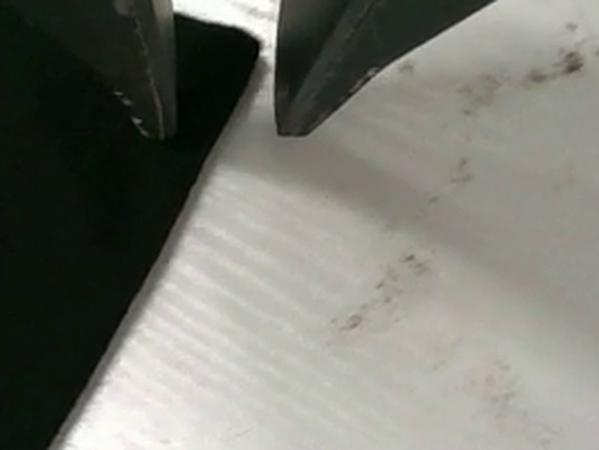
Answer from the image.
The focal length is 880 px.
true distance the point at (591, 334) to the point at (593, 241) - 1.5 cm.
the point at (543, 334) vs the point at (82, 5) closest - The point at (82, 5).
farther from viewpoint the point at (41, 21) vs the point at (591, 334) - The point at (591, 334).
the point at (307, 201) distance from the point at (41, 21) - 6.9 cm.
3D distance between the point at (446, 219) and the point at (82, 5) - 7.9 cm.
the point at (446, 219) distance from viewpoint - 14.6 cm.
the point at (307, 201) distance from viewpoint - 15.0 cm.
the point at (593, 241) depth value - 14.2 cm.
